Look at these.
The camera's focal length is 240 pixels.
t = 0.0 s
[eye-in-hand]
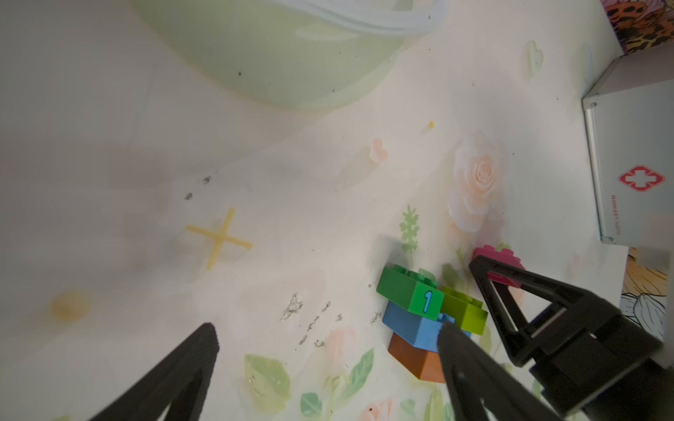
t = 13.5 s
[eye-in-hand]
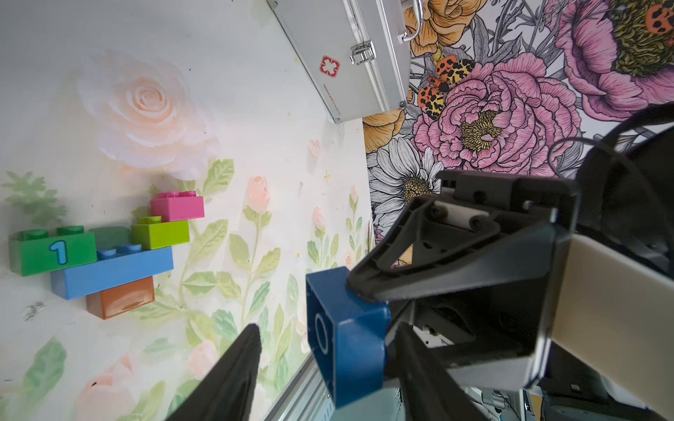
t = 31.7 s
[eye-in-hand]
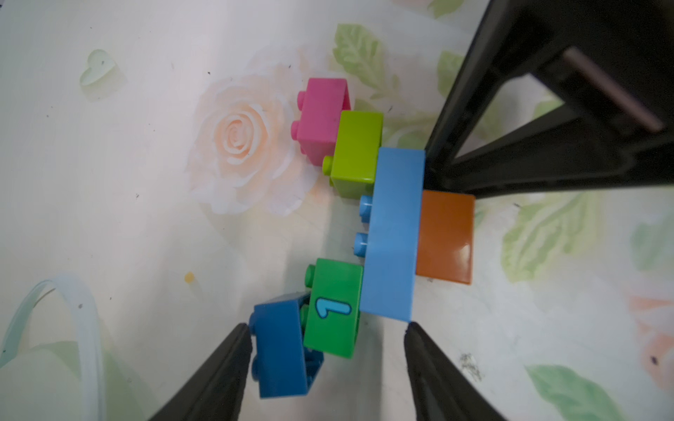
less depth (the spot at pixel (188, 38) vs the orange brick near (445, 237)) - the orange brick near (445, 237)
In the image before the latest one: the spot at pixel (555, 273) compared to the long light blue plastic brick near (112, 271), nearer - the spot at pixel (555, 273)
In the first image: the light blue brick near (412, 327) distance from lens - 16.5 cm
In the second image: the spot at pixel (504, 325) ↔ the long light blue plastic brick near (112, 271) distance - 24.9 cm
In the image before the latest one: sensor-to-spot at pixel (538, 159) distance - 58.3 cm
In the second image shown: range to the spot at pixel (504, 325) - 12.0 cm
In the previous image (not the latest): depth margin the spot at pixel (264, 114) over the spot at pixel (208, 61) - 7.4 cm
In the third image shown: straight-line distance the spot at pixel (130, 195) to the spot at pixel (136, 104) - 7.0 cm
